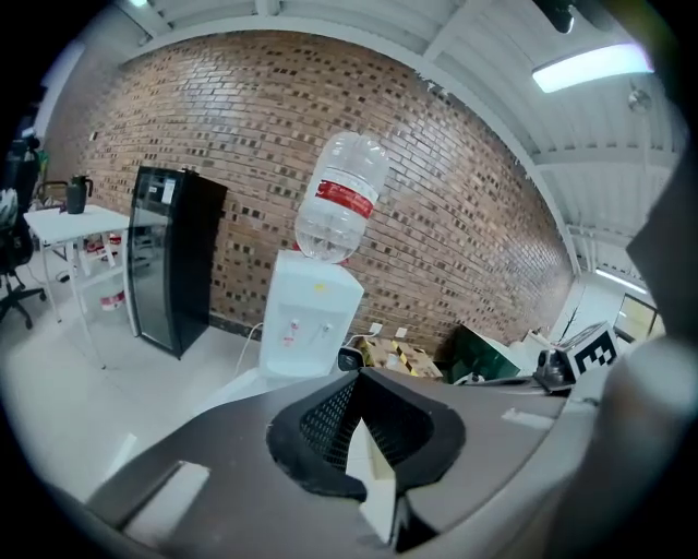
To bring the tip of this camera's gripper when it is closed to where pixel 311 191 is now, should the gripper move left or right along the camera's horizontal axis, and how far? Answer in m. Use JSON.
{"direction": "left", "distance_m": 0.129}

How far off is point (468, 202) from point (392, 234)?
0.687 m

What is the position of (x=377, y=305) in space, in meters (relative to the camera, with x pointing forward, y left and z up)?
(1.183, -0.192, -0.179)

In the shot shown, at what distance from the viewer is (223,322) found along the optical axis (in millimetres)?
1014

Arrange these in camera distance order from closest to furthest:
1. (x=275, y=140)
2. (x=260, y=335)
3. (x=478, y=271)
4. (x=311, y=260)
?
(x=311, y=260) < (x=275, y=140) < (x=260, y=335) < (x=478, y=271)

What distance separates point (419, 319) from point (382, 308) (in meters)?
0.369

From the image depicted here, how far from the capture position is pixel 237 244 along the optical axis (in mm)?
893

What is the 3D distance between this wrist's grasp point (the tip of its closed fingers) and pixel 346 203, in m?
0.427

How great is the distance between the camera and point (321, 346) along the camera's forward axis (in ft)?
1.930

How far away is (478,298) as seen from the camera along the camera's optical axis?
1.349 meters

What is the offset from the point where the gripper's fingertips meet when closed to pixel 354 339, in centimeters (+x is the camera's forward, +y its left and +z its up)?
(110.2, -1.7, -39.2)

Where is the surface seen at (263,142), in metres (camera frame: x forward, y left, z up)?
(0.721, 0.514, 0.807)

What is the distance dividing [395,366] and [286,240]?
105.1 cm

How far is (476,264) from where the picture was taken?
1.217 m

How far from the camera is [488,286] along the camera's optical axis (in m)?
1.327

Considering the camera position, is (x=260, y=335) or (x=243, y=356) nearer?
(x=243, y=356)

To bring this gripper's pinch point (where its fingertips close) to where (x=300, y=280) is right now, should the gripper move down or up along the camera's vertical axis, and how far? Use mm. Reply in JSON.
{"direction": "up", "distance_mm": 55}

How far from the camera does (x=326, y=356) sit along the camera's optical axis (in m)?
0.608

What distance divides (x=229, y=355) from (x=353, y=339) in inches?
34.75

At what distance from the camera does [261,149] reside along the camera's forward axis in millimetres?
734

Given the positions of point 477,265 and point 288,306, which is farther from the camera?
point 477,265

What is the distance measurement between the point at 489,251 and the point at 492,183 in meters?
0.584

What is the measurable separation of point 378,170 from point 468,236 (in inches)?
42.14

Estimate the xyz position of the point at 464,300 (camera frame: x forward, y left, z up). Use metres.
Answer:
(1.322, -1.022, -0.183)

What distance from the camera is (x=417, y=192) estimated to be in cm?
95.4

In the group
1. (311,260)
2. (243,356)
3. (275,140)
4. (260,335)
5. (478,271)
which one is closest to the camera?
(311,260)
